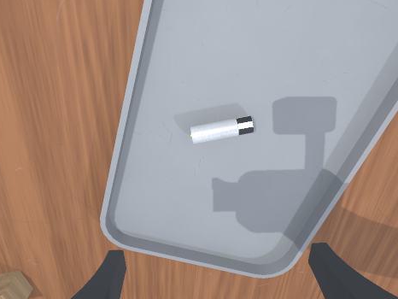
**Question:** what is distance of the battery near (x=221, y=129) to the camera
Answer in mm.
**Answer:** Around 209 millimetres

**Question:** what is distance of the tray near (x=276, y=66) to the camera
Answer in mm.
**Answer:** Around 203 millimetres

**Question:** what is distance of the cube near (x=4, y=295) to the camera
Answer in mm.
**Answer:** Around 269 millimetres

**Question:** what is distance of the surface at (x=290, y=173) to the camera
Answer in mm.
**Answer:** Around 245 millimetres

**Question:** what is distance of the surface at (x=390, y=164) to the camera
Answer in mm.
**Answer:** Around 247 millimetres

